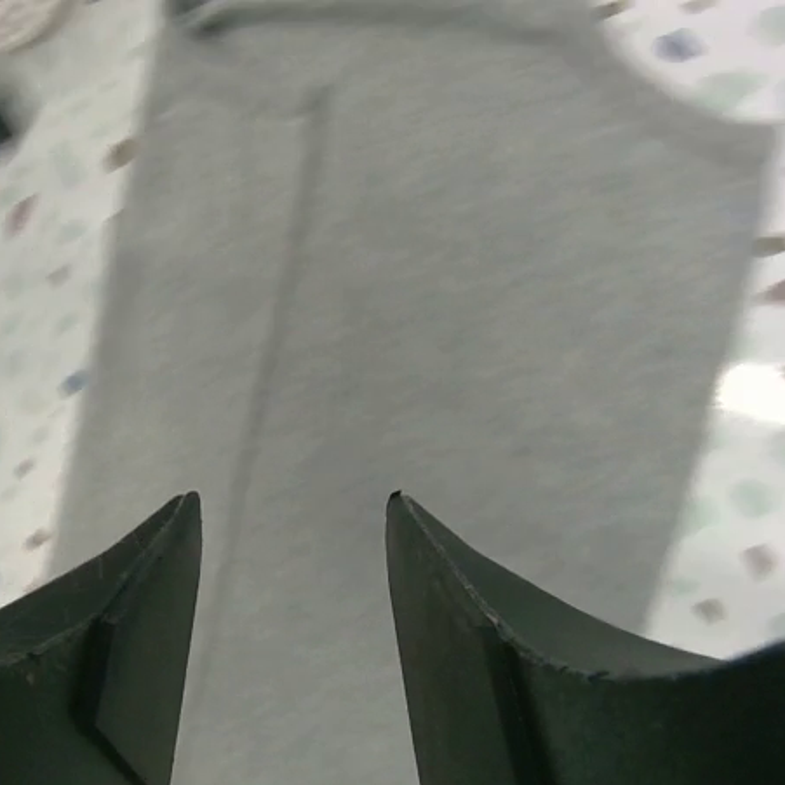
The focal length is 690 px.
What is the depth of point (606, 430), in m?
0.294
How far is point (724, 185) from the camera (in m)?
0.276
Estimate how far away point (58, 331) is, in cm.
40.6
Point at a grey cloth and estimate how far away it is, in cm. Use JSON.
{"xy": [432, 253], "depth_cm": 32.1}
